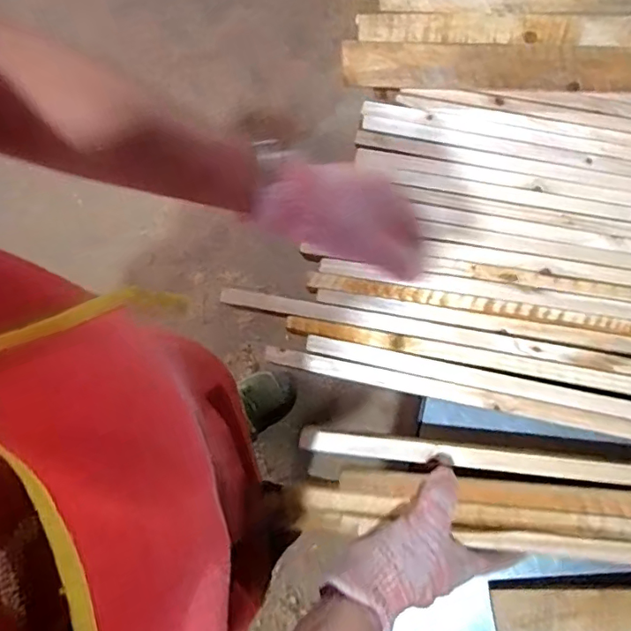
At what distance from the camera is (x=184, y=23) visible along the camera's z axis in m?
1.58

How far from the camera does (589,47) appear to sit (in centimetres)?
50.7

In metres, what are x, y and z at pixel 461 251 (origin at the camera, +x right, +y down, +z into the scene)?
(0.155, -0.069, 0.534)

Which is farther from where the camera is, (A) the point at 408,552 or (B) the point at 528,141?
(B) the point at 528,141

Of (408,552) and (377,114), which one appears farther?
(377,114)

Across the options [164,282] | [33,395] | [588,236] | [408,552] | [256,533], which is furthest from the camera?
[164,282]

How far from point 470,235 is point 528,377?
15.4cm

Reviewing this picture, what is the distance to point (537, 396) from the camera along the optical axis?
51.1cm

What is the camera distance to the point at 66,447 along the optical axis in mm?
220

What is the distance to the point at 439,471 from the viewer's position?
490 mm

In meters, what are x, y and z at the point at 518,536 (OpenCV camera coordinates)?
(0.181, 0.192, 0.475)

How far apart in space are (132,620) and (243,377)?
1142 mm

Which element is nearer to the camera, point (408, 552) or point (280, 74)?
point (408, 552)

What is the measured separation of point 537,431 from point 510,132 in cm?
32.5

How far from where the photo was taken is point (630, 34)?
1.699ft

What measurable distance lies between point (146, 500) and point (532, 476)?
0.39 m

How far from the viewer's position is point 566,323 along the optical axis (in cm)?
51.3

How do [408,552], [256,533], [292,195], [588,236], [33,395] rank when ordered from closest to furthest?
1. [33,395]
2. [292,195]
3. [408,552]
4. [588,236]
5. [256,533]

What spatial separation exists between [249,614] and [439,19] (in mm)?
756

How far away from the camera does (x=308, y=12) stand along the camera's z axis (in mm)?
1534

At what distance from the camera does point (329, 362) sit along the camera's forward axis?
0.54 meters

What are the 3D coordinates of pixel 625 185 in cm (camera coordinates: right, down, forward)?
(33.5, -14.0, 52.2)

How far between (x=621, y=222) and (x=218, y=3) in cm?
160.7
